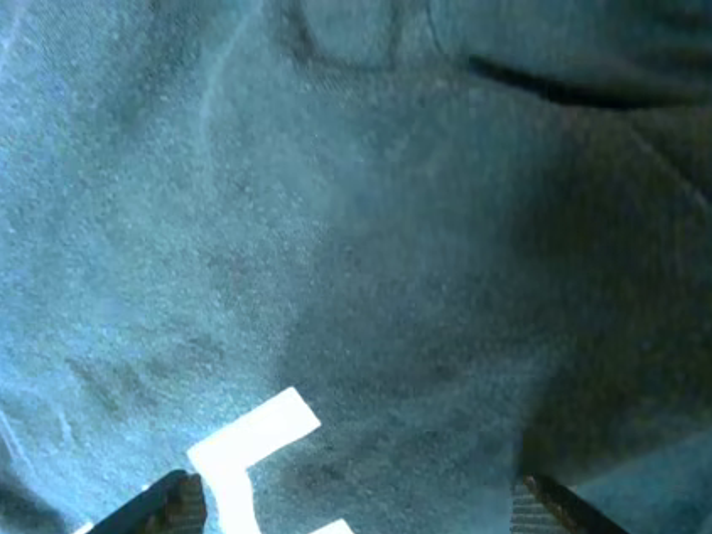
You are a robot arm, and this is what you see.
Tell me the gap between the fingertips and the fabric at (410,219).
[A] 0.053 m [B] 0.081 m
A

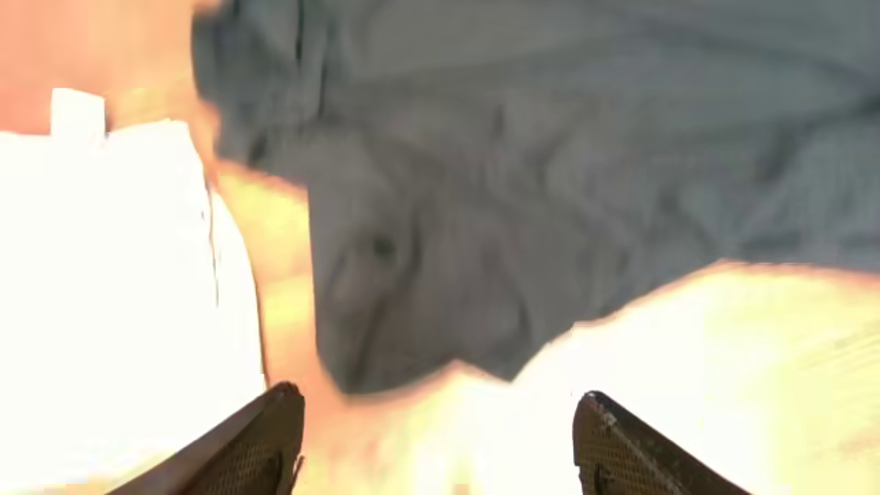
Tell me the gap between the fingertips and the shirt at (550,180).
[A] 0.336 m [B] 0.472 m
A

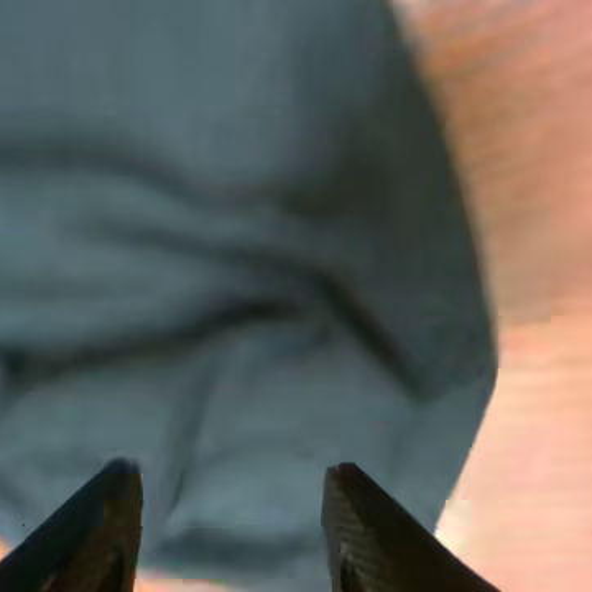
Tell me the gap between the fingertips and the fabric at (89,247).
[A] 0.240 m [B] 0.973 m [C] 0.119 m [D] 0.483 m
C

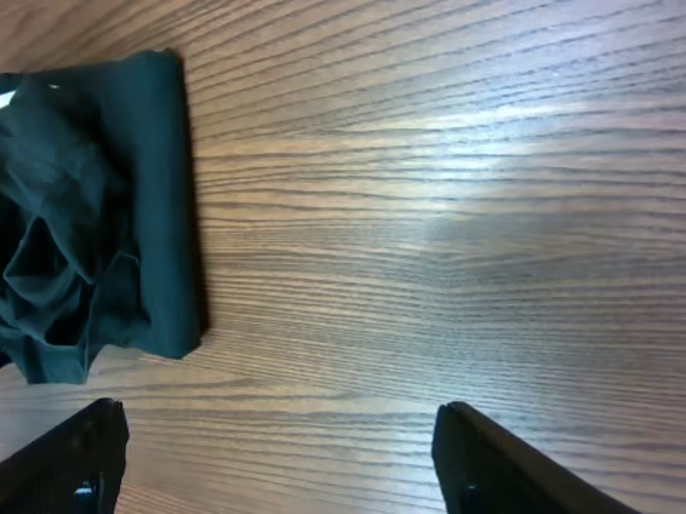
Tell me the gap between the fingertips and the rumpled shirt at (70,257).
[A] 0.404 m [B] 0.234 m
B

